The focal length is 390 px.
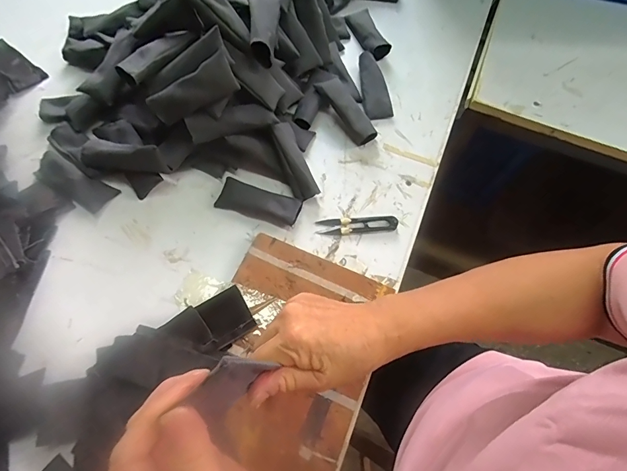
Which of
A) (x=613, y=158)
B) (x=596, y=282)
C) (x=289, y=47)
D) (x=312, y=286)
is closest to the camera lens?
(x=596, y=282)

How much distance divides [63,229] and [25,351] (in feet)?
0.478

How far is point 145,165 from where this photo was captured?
0.465 m

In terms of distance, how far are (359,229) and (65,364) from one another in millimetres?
352

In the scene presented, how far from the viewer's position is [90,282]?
0.446 m

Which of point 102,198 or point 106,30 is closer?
point 102,198

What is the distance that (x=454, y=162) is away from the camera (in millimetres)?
932

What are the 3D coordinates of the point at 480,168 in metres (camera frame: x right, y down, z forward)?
(0.389, -0.156, 0.899)

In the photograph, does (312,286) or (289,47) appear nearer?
(312,286)

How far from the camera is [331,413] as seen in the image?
39.1cm

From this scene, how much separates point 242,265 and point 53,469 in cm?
26.2

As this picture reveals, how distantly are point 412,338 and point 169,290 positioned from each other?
11.30 inches

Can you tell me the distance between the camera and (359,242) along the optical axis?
0.485 metres

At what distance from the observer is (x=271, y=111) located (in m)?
0.471

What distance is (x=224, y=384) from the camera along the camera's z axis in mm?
386

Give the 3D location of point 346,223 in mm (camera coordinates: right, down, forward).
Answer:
(42, -15, 491)

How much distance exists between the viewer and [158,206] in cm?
49.1

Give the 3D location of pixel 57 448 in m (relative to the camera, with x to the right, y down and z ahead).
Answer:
(-0.247, 0.205, 0.373)

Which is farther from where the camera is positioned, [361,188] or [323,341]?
[361,188]

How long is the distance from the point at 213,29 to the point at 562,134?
506 mm

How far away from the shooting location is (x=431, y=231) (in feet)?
3.750

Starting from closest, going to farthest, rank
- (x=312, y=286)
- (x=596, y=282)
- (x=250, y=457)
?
1. (x=596, y=282)
2. (x=250, y=457)
3. (x=312, y=286)

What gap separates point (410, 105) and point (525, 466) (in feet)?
1.557
